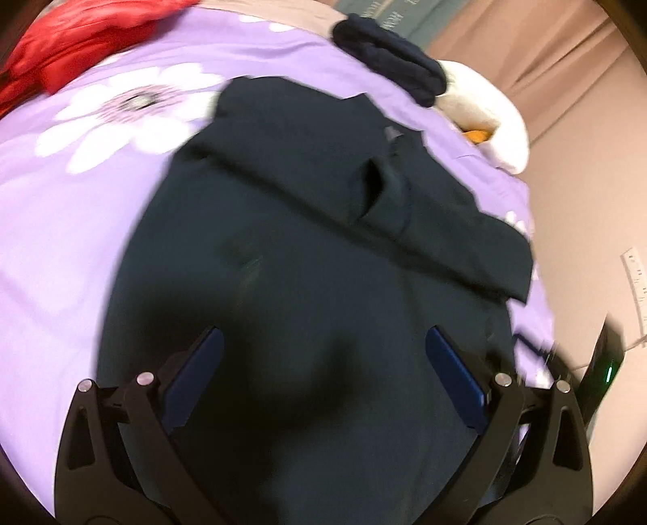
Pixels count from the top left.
### What's the z-distance of the dark navy garment at (x=282, y=282) from the camera (centimetres)? No need to be exact.
19

### Please tell me whether point (x=168, y=147) or point (x=191, y=324) is farther from the camera.
point (x=168, y=147)

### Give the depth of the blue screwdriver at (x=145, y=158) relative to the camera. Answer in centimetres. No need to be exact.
no blue screwdriver visible

